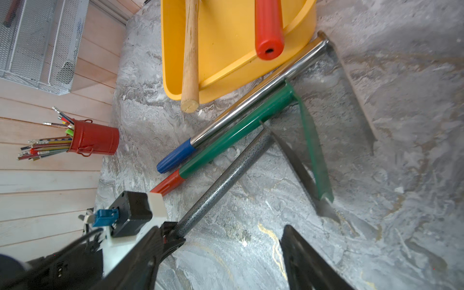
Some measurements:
Suppose a hand presses on the camera-view right side of the blue grip at pixel (186, 149) and shoves it sideways; will the blue grip at pixel (186, 149) go toward the gripper or away from the gripper? Away from the gripper.
Leave the rightmost of the two items and take the other. Which one gets taken, the blue grip at pixel (186, 149) or the speckled grey shaft at pixel (261, 142)? The blue grip.
From the camera's perspective, if the gripper moves sideways to knock the speckled grey shaft at pixel (261, 142) aside, is the gripper side farthest from the speckled grey shaft at pixel (261, 142) its right or left? Left.
